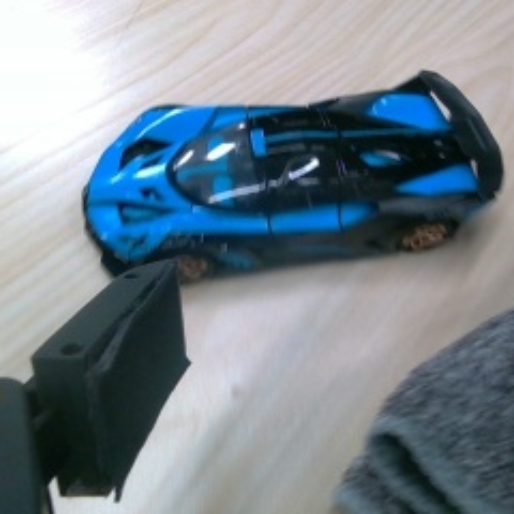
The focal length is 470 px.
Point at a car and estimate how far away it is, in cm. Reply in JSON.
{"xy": [234, 187], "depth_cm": 16.2}
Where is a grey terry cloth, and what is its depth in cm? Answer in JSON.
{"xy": [476, 448], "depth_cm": 10.3}
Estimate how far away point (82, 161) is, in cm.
19.1
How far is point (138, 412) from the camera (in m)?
0.079
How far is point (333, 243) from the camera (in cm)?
16.6
